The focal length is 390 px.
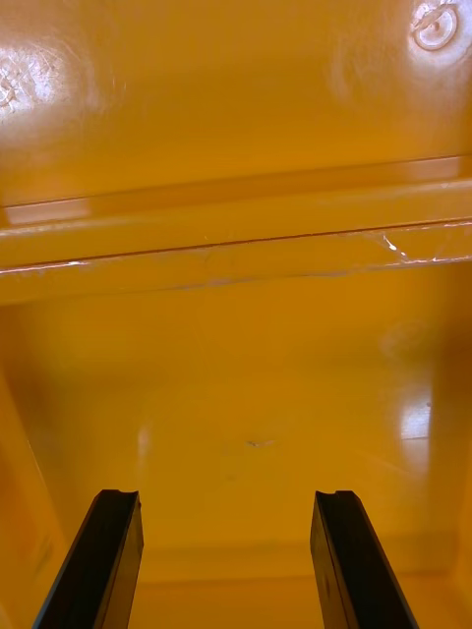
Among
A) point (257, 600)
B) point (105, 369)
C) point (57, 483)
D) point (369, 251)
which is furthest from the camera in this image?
point (257, 600)

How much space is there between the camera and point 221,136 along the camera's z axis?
0.19 metres

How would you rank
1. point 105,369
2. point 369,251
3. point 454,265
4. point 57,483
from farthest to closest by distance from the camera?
point 57,483 → point 105,369 → point 454,265 → point 369,251

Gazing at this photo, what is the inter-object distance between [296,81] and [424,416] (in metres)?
0.21

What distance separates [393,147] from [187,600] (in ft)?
1.16

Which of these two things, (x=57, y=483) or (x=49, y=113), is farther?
(x=57, y=483)

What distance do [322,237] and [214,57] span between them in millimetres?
105

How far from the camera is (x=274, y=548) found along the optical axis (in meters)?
0.30

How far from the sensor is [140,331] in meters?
0.23

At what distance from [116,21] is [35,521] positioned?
30.8 centimetres

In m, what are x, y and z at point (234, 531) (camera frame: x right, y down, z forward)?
(0.005, 0.164, 0.291)

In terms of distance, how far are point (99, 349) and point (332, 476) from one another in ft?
0.59

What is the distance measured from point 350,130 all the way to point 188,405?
0.600 ft

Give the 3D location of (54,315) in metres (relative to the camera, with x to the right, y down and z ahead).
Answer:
(-0.103, 0.001, 0.230)

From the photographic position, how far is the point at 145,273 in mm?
152

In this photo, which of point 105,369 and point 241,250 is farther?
point 105,369

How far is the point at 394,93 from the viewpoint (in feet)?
0.60

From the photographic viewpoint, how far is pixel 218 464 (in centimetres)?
26.8

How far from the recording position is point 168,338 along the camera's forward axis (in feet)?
0.77

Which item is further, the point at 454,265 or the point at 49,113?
the point at 454,265

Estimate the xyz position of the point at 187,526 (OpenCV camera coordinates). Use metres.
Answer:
(-0.030, 0.160, 0.291)

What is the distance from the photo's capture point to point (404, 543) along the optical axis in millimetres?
293

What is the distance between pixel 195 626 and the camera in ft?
0.96
